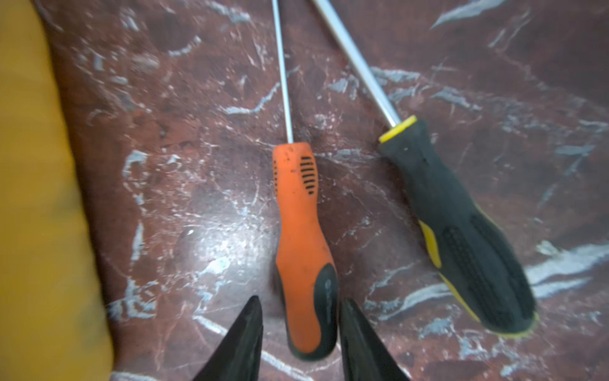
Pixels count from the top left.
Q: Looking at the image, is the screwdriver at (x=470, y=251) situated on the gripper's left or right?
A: Right
